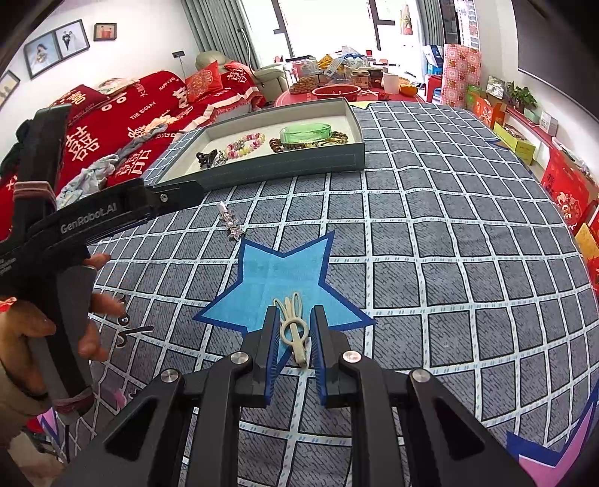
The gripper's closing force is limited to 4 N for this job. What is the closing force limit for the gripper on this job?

The closing force limit is 4 N.

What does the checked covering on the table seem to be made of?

It seems to be made of woven fabric.

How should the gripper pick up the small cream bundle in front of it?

Pinch it gently around the middle

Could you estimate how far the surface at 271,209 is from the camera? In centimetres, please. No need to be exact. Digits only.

23

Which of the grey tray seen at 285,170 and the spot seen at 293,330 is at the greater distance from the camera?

grey tray

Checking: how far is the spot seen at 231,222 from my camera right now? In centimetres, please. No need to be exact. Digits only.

23

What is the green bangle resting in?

A shallow grey tray

